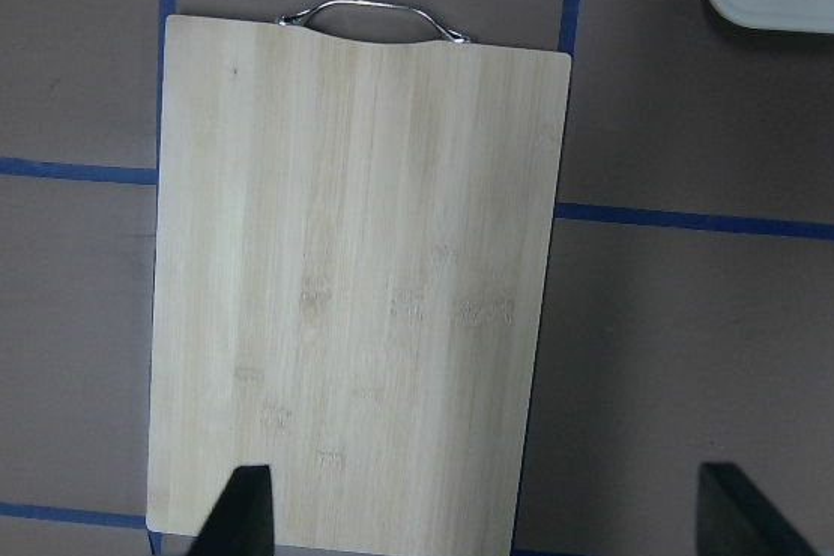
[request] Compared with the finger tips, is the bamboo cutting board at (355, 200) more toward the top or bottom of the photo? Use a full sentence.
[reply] The bamboo cutting board at (355, 200) is nearer the top of the photo than the finger tips.
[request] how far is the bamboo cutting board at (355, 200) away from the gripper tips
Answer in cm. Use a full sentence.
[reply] The Euclidean distance from the gripper fingertips to the bamboo cutting board is 29 cm.
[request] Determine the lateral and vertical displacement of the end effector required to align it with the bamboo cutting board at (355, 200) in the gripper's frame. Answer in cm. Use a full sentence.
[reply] The in-plane displacement from the gripper axis to the bamboo cutting board at (355, 200) amounts to 6 cm to the left and 5 cm up.
